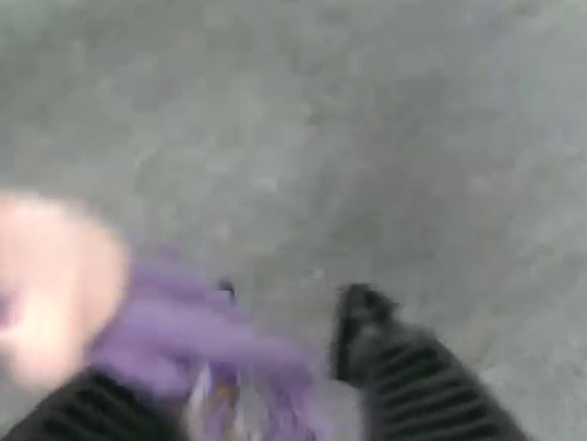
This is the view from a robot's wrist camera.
Now determine: the surface at (478, 14) or the surface at (435, 432), which is farther from the camera?
A. the surface at (435, 432)
B. the surface at (478, 14)
B
What is the Euclidean distance between the surface at (391, 0) and the surface at (136, 43)?
A. 11 centimeters
B. 112 centimeters
C. 51 centimeters
D. 23 centimeters
A
I'd like the distance from the camera to the surface at (423, 265).
A. 55 centimeters
B. 28 centimeters
C. 14 centimeters
B
Estimate the camera's range to the surface at (483, 204).
A. 17 centimeters
B. 50 centimeters
C. 29 centimeters
D. 87 centimeters
C
